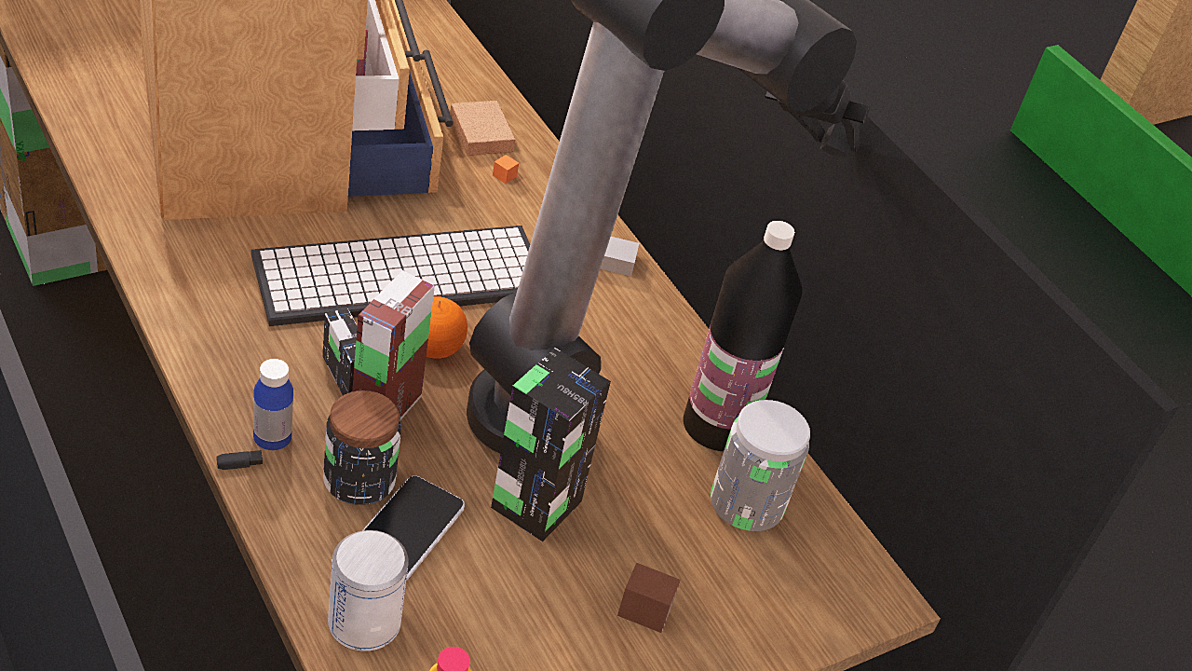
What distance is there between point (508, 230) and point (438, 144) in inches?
5.73

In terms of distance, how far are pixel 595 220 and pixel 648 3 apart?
26.6cm

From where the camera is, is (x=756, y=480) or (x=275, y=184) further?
(x=275, y=184)

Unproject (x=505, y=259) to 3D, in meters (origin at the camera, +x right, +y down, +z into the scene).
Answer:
(-0.118, -0.098, 1.984)

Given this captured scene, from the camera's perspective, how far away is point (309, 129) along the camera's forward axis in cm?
191.8

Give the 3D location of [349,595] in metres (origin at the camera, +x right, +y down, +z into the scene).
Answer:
(-0.239, 0.251, 1.482)

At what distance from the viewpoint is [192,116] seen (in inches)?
73.18

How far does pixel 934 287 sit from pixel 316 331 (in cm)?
75.3

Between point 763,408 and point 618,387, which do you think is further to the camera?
point 618,387

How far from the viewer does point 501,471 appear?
1.659 m

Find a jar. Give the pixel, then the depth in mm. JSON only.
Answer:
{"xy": [760, 465], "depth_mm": 1662}

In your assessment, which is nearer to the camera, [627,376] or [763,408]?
[763,408]

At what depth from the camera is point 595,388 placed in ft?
5.205

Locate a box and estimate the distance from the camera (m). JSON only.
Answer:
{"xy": [482, 128], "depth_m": 2.169}

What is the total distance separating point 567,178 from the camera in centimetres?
155.2

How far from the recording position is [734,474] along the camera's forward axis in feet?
5.558

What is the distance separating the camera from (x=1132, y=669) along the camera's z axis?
2.667 meters

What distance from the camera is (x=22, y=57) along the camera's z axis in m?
2.151

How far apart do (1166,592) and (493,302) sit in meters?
1.549
